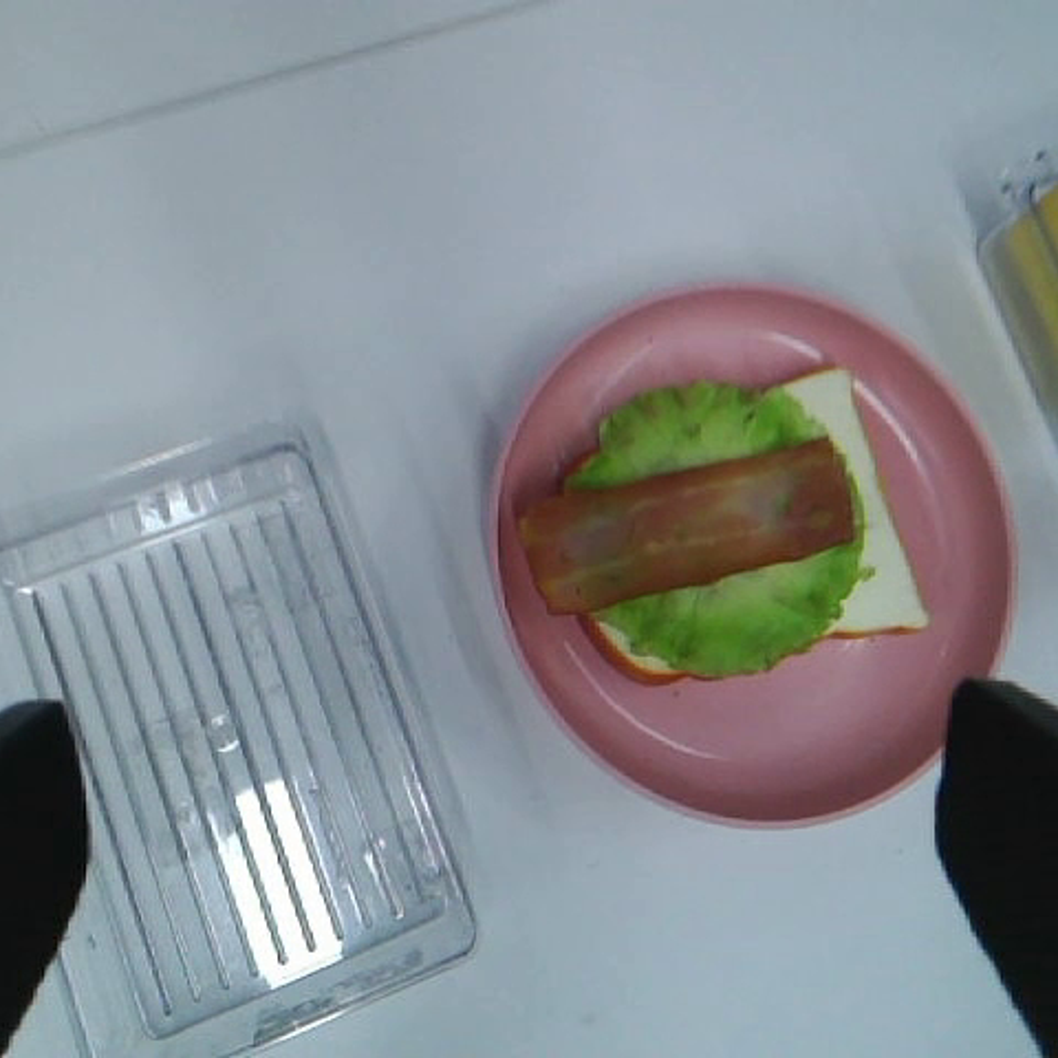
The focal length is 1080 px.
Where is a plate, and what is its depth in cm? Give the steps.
Position in the image: (812, 739)
Edge pixels: (612, 767), (887, 331)
Size in the image = sqrt((887 - 612)**2 + (767 - 331)**2) = 515 px
Real size ~ 20.4 cm
Depth = focal length * real size / size in the image = 1080 * 20.4 / 515 = 42.8 cm
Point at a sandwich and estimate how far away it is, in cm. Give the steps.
Position in the image: (724, 538)
Edge pixels: (535, 577), (877, 484)
Size in the image = sqrt((877 - 535)**2 + (577 - 484)**2) = 354 px
Real size ~ 14.3 cm
Depth = focal length * real size / size in the image = 1080 * 14.3 / 354 = 43.6 cm
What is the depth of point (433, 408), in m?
0.449
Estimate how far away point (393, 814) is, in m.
0.421
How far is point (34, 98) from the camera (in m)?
0.450
